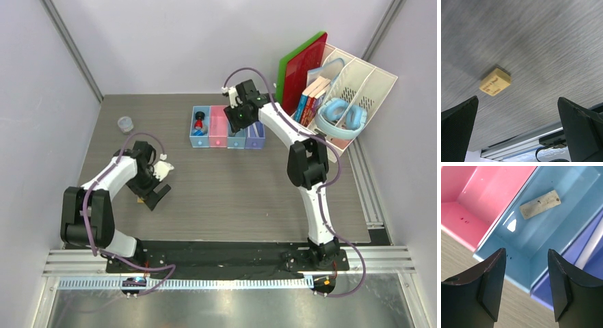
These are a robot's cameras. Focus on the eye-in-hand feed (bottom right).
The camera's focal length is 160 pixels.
Input: Check whether the whitish eraser block at pixel 540,204 measures more than 3 cm from side to side. Return a boolean.
Output: False
Input: What's the biggest dimension of the whitish eraser block at pixel 540,204? Reply in plain English.
Output: Probably 5 cm.
